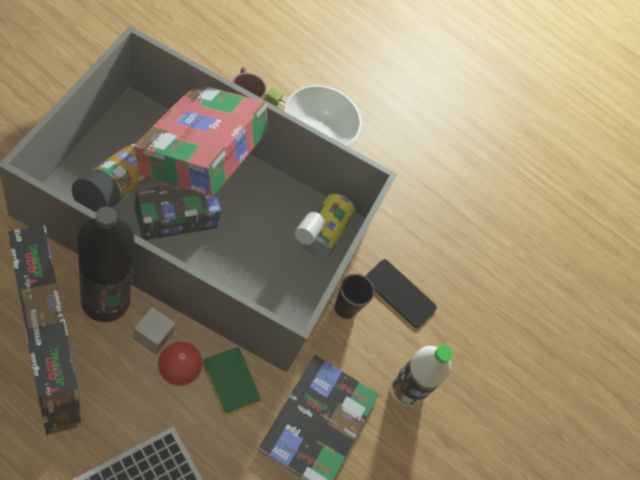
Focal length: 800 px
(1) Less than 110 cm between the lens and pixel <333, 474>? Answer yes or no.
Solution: No.
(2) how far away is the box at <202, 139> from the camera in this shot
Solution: About 144 cm.
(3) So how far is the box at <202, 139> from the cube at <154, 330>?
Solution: About 35 cm.
